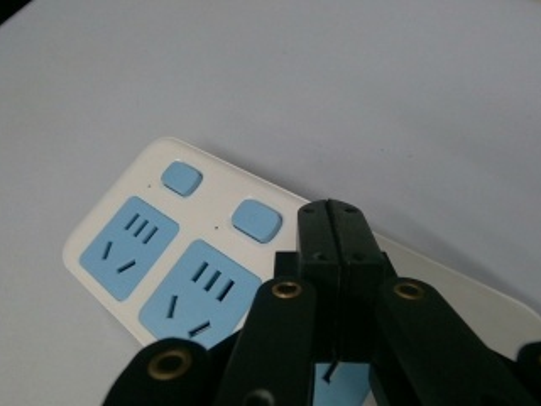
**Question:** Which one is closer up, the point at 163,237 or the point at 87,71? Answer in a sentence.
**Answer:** Comparing the point at 163,237 with the point at 87,71, the nearer to the camera is the point at 163,237.

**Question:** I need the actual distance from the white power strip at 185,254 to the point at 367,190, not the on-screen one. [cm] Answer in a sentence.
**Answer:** The white power strip at 185,254 and the point at 367,190 are 7.7 centimeters apart.

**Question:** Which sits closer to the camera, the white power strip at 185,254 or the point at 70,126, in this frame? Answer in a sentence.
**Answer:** Of the point at 70,126 and the white power strip at 185,254, the one nearer the lens is the white power strip at 185,254.

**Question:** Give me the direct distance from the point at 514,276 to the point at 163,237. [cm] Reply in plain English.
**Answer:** Straight-line distance, the point at 514,276 to the point at 163,237: 12.4 centimeters.

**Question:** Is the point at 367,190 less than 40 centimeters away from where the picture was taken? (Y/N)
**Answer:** Y

